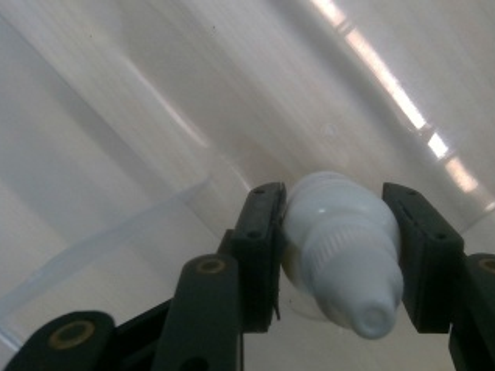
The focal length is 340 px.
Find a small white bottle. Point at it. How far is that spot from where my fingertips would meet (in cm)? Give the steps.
Where the fingertips would meet: at (326, 206), depth ≈ 11.2 cm
Small white bottle: at (340, 264), depth ≈ 6.9 cm
Forward = object depth − fingertip depth = 6.9 − 11.2 = -4.3 cm
Right of the fingertips ≈ -0.1 cm
Down from the fingertips ≈ 0.9 cm
Straight-line distance = √(forward² + right² + down²) = √((-4.3)² + (-0.1)² + 0.9²) = 4.4 cm
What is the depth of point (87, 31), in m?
0.139
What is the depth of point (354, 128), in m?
0.145
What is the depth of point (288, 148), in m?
0.147
